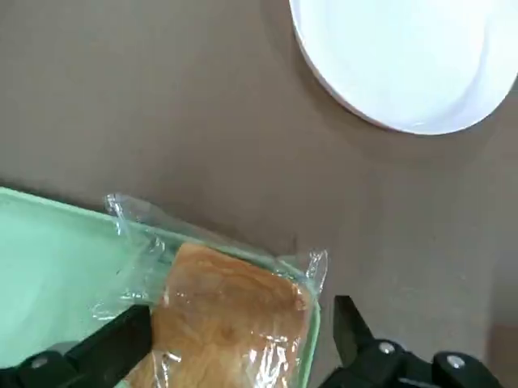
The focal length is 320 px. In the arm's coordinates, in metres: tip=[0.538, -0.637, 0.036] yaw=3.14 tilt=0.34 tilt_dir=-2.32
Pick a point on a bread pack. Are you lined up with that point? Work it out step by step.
Bread pack: pixel (230, 322)
Going straight down, the gripper lands at: (243, 300)
Error right in the picture ~ -0.008 m
Error up in the picture ~ -0.007 m
Picture right, in the arm's axes = (cos(yaw), sin(yaw)) = (cos(3.14), sin(3.14)) = (-1.000, 0.002)
Picture up, in the arm's axes = (-sin(yaw), cos(yaw)) = (-0.002, -1.000)
Move = error right * picture right + error up * picture up = -0.008 * (-1.000, 0.002) + (-0.007) * (-0.002, -1.000) = (0.008, 0.007) m
Goal = tip + move = (0.538, -0.637) + (0.008, 0.007) = (0.546, -0.630) m
Distance to move = sqrt(0.008**2 + 0.007**2) = 0.011 m
Lined up (within 0.02 m)? 0.011 < 0.02, so yes
